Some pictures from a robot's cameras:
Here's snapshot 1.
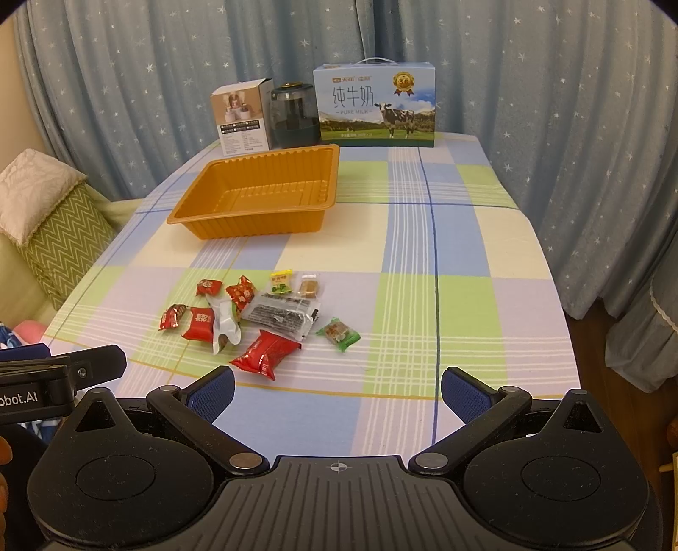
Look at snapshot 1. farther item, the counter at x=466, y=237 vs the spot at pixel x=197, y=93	spot at pixel x=197, y=93
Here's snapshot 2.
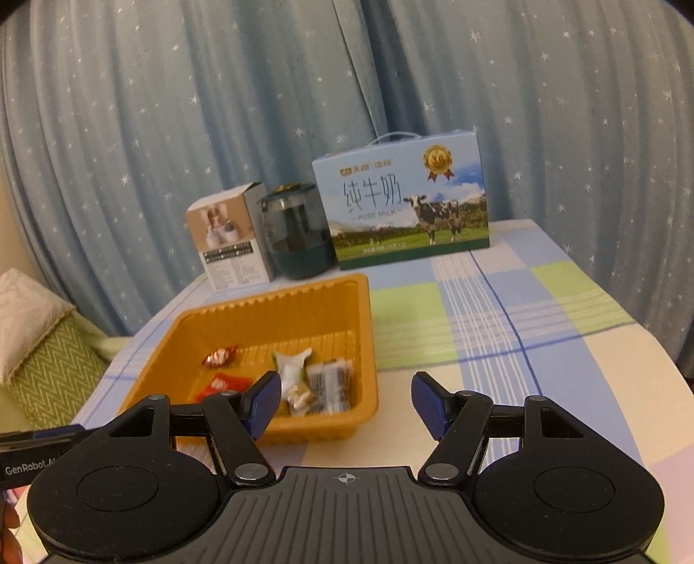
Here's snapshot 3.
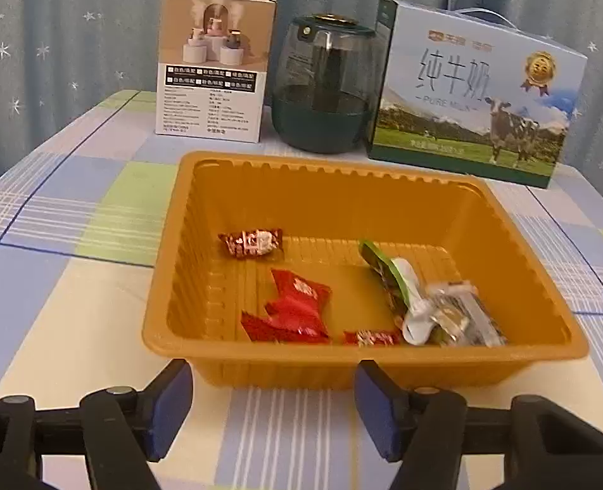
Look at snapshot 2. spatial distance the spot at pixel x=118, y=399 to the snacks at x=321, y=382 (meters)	0.35
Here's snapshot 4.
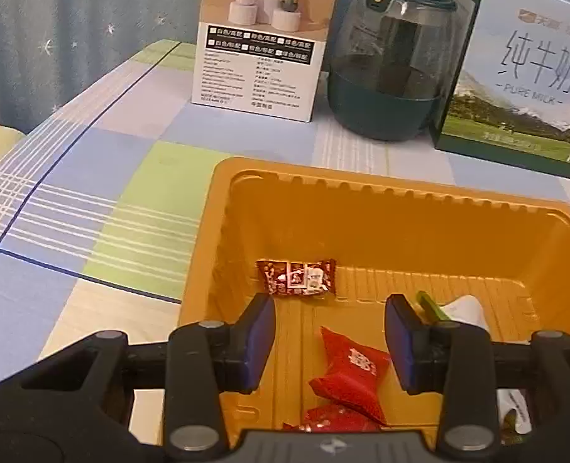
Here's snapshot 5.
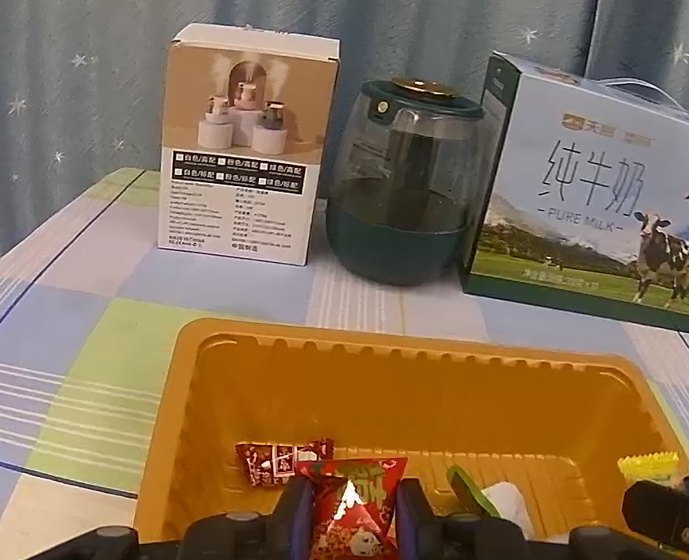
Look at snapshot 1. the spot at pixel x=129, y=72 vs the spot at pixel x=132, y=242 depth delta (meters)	0.23
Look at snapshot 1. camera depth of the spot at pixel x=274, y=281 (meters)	0.41
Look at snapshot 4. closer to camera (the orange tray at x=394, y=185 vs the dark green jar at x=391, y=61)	orange tray
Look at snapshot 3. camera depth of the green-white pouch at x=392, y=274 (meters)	0.35
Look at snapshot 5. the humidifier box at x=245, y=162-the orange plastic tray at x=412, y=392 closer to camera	orange plastic tray
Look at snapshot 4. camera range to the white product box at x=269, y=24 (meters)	0.44
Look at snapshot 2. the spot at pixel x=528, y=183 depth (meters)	0.63
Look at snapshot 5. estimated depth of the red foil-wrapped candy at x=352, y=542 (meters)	0.14
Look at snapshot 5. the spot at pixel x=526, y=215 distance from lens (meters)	0.49
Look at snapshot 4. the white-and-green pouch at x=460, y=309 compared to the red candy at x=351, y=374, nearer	red candy
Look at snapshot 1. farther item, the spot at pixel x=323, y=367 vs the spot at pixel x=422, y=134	spot at pixel x=422, y=134
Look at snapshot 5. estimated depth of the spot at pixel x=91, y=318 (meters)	0.41
